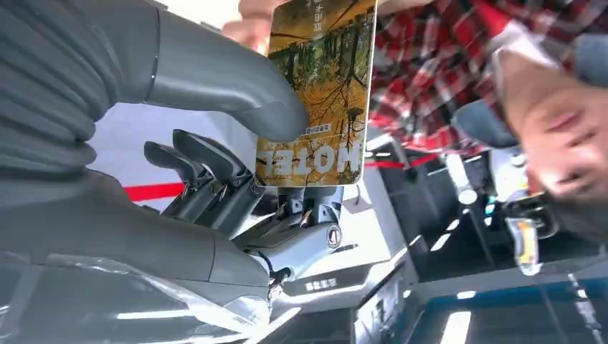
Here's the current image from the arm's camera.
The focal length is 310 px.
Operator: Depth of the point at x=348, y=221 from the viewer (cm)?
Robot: ~495.0 cm.
